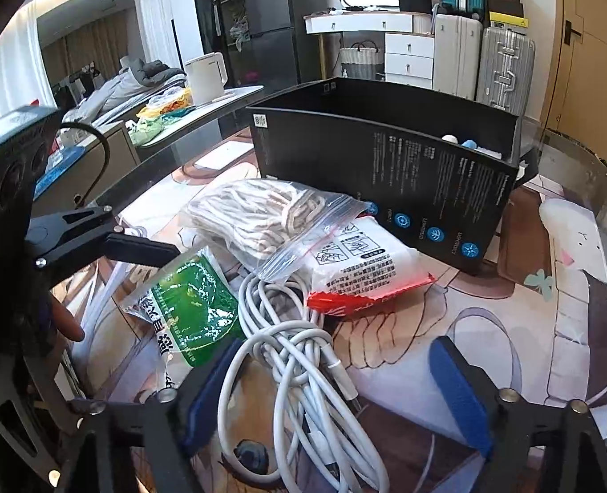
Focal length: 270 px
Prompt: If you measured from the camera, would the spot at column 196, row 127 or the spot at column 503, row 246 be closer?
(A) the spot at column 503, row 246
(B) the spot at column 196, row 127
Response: (A)

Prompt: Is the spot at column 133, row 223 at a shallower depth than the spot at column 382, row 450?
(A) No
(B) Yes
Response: (A)

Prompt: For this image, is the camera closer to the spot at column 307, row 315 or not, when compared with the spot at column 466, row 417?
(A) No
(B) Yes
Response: (A)

